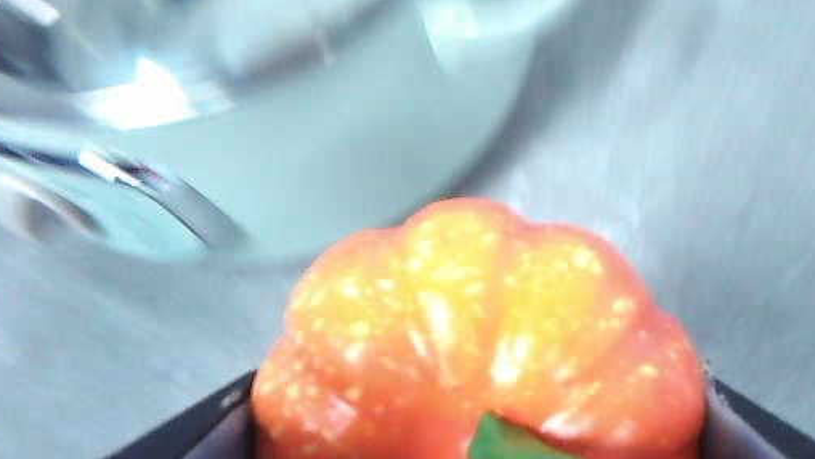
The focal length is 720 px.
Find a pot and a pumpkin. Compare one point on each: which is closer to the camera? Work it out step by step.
Pot: pixel (275, 127), depth: about 22.3 cm
Pumpkin: pixel (480, 416), depth: about 11.1 cm
Depths: 11.1 < 22.3
Closer to the camera: pumpkin
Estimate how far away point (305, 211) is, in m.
0.269
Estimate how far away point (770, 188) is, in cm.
32.6
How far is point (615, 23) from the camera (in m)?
0.364
